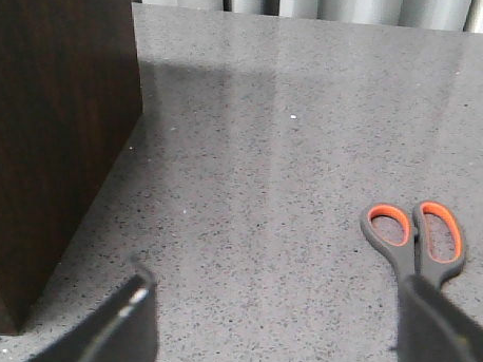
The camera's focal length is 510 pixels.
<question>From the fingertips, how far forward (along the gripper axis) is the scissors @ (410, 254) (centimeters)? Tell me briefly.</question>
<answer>Around 22.3 centimetres forward.</answer>
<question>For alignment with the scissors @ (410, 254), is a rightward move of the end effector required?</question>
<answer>yep</answer>
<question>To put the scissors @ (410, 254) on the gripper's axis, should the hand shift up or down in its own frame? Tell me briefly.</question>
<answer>Shift down.</answer>
